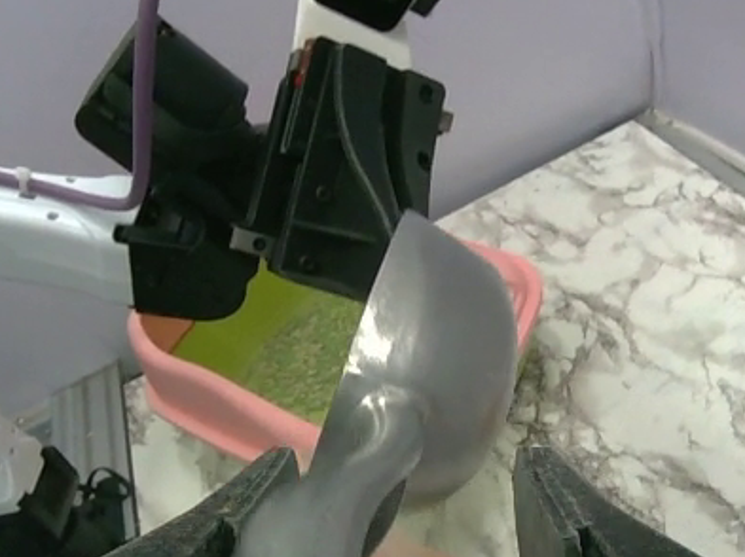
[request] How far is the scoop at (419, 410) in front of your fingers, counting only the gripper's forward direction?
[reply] 0.6 cm
